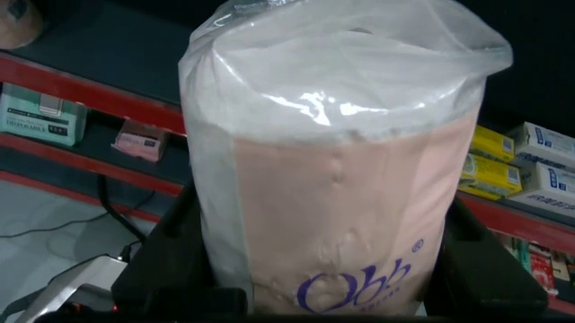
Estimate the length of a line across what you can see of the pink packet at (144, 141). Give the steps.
Real size: about 12.5 cm
Endpoints: (118, 133), (164, 148)
Apparent size = sqrt((164 - 118)^2 + (148 - 133)^2) = 48 px
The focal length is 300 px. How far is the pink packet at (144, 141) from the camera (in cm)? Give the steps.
Distance = focal length * real size / apparent size = 300 * 12.5 / 48 = 78.1 cm
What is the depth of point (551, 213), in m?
0.418
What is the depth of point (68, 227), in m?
1.140
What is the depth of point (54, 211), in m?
1.154
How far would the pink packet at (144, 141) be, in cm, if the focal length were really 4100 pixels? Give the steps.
Distance = focal length * real size / apparent size = 4100 * 12.5 / 48 = 1067.7 cm
